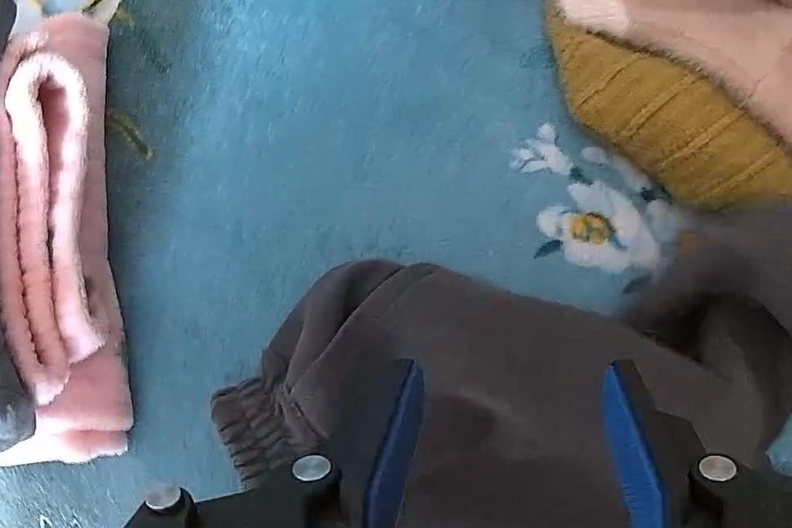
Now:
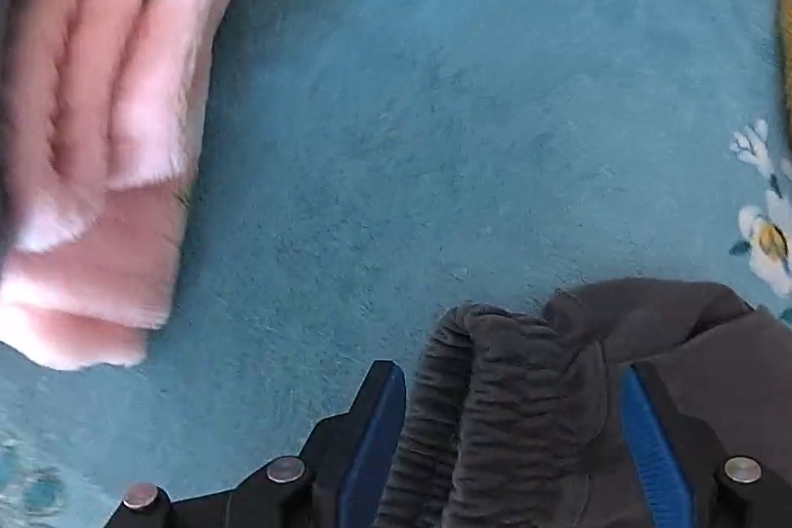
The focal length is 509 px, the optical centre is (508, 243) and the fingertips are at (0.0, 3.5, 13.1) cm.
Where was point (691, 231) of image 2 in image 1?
[481, 256]
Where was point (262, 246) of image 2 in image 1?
[174, 366]
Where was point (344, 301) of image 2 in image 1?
[229, 386]
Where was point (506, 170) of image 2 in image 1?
[304, 274]
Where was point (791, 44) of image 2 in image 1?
[553, 42]
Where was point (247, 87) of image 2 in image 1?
[137, 275]
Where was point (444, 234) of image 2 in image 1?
[272, 330]
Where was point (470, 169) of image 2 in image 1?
[278, 283]
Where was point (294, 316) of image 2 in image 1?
[205, 402]
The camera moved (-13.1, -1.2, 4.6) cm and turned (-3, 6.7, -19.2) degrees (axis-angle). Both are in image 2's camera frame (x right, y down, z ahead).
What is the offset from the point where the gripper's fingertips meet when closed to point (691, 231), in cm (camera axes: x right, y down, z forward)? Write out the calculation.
Match in image 1: (481, 256)
Lens distortion: small
Without the rotation = (481, 256) rotated by (3, -6.7, 19.2) degrees = (423, 210)
Parallax in x = 423 − 691 = -268 px
Pixels from centre = 423 − 508 = -85 px
Depth = (focal length × move right − pixels from centre × move ahead) ÷ parallax = (509 × (-13.1) − (-85) × 4.6) ÷ (-268) = (-6667.9 − (-391)) ÷ (-268) = -6276.9 ÷ (-268) = 23.4 cm
Right of the camera ≈ 8.8 cm
Down from the camera ≈ -0.6 cm
From the fingertips = (right, down, depth) − fingertips = (8.8, -0.6, 23.4) − (0.0, 3.5, 13.1) = (8.8, -4.1, 10.3) cm
Between the fingers? no
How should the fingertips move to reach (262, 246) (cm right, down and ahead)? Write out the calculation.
Match in image 1: (174, 366)
Lens distortion: too large to triangulate
Depth by eye ≈ 15.3 cm
Right of the camera ≈ -8.1 cm
Down from the camera ≈ 0.1 cm
From the fingertips = (right, down, depth) − fingertips = (-8.1, 0.1, 15.3) − (0.0, 3.5, 13.1) = (-8.1, -3.4, 2.2) cm
Between the fingers? no
